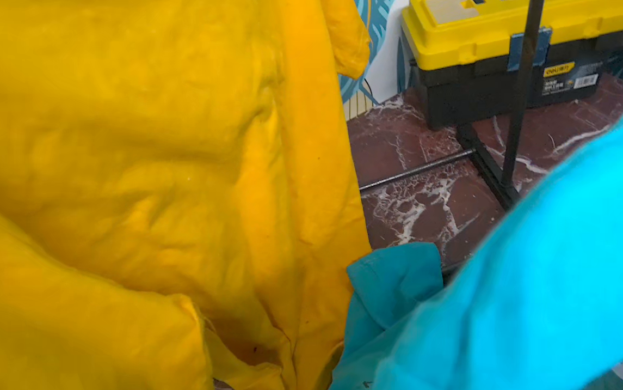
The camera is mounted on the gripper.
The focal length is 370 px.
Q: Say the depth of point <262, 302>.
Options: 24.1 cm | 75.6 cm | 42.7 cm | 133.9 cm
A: 42.7 cm
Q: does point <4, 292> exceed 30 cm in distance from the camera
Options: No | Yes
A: No
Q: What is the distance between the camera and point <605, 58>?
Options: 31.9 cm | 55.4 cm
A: 55.4 cm
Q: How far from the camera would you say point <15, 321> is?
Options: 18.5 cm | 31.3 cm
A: 18.5 cm
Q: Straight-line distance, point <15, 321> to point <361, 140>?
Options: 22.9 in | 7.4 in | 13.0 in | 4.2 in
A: 22.9 in
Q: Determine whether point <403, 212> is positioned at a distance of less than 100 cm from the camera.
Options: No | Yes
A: Yes
